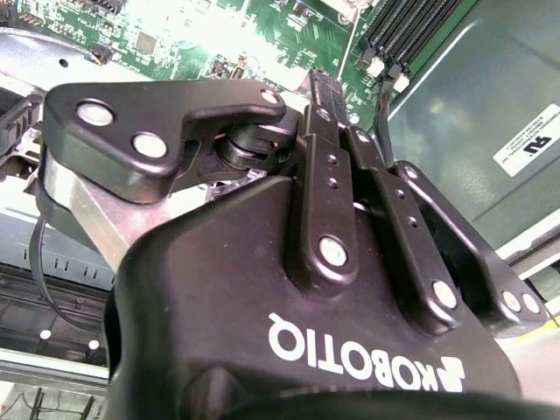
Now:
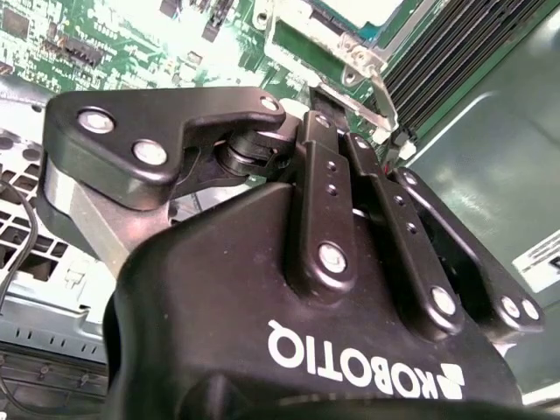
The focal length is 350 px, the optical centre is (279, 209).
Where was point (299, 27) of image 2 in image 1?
out of view
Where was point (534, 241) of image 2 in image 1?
[512, 135]
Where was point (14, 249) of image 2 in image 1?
hidden
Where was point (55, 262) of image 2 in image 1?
hidden
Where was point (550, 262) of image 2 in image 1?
[525, 149]
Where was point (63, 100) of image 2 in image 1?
on the gripper
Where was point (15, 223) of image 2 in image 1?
hidden
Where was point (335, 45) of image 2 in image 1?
out of view
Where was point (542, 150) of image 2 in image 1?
[521, 58]
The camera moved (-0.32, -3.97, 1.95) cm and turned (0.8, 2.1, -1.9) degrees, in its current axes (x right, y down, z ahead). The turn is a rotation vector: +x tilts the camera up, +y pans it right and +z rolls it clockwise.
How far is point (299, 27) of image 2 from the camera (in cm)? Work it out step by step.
In image 1: out of view, so can't triangulate
Depth ~ 16.7 cm
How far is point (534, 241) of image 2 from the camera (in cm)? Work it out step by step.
In image 1: (512, 135)
Lens distortion: small
Without the rotation = (512, 135) rotated by (-0.8, -2.1, 1.9) degrees = (495, 149)
Parallax in y = 149 - 241 = -92 px
Pixels from centre = 149 - 209 = -60 px
Depth = (focal length * move down - pixels from centre * move ahead) / parallax = (350 * (-3.97) - (-60) * 1.95) / (-92) = (-1389.5 - (-117)) / (-92) = -1272.5 / (-92) = 13.8 cm
